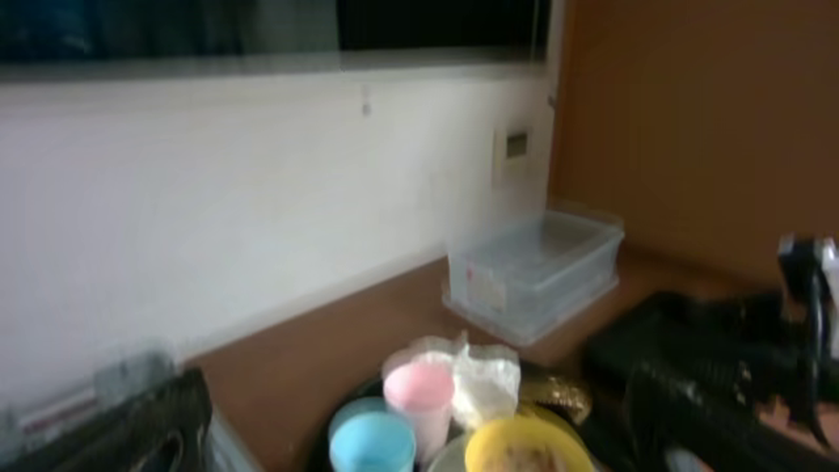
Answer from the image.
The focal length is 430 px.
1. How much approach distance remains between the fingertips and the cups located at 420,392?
0.278 meters.
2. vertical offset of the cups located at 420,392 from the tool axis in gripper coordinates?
Down 0.292 meters.
